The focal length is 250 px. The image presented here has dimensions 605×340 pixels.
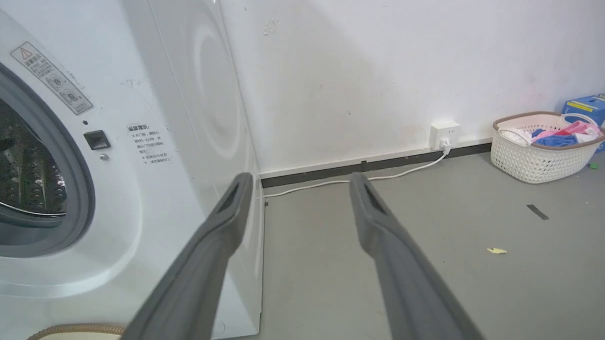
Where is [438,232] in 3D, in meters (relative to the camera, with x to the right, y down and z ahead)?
(0.379, 0.174, 0.696)

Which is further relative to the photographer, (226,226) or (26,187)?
(26,187)

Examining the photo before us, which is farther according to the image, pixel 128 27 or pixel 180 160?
pixel 180 160

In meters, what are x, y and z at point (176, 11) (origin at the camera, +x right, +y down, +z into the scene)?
(-0.162, -0.204, 0.302)

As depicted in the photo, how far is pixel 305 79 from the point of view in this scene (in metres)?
0.760

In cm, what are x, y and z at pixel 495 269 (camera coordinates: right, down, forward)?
(45.8, 23.7, 58.6)

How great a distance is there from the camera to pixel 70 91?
0.239 m

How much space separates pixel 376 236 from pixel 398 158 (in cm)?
90.7

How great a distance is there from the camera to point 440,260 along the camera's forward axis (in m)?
0.621

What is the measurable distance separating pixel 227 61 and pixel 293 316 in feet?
2.074

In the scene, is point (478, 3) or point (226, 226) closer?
point (226, 226)

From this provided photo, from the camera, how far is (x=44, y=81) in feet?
0.757

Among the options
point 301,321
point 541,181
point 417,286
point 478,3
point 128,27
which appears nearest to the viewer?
point 417,286

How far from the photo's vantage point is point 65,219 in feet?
1.051

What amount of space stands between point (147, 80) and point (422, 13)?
77.8cm

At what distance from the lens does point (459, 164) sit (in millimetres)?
939

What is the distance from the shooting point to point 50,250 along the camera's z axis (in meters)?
0.352

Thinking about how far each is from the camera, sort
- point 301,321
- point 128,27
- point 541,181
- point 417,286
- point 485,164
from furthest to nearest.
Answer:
1. point 485,164
2. point 541,181
3. point 301,321
4. point 128,27
5. point 417,286

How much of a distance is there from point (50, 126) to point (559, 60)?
52.51 inches

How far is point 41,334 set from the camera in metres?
0.407

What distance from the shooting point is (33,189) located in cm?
38.6

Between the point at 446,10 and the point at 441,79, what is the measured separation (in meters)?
0.203

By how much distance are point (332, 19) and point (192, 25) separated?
46.0 centimetres
